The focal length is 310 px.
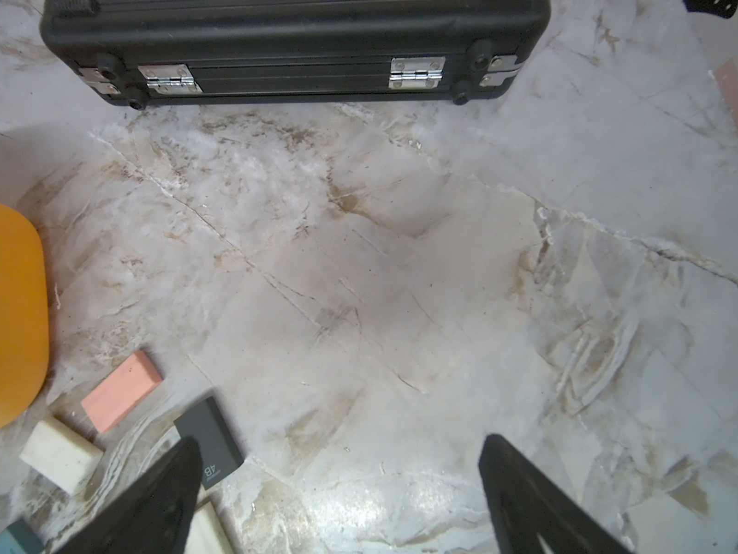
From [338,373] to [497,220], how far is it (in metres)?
0.144

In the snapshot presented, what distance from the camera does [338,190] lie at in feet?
0.723

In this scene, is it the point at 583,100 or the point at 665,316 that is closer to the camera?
the point at 665,316

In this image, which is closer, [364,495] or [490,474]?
[490,474]

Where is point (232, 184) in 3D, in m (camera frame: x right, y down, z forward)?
(-0.100, -0.062, 0.218)

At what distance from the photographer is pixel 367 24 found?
0.173m

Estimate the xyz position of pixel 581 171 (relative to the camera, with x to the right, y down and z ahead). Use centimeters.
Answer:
(14.4, -6.7, 22.7)

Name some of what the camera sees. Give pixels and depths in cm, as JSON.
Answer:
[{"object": "black latched case", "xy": [289, 42], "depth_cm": 17.6}]

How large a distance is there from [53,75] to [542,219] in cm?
38.5

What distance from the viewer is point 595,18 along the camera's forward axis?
9.65 inches

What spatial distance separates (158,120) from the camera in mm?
224

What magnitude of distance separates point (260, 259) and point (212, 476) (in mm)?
129

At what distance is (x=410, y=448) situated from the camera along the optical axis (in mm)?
198

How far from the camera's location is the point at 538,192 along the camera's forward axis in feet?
0.736

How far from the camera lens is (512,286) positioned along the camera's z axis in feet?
0.703

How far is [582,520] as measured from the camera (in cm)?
6.8

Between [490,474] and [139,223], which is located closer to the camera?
[490,474]

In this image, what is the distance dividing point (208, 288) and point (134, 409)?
8.7cm
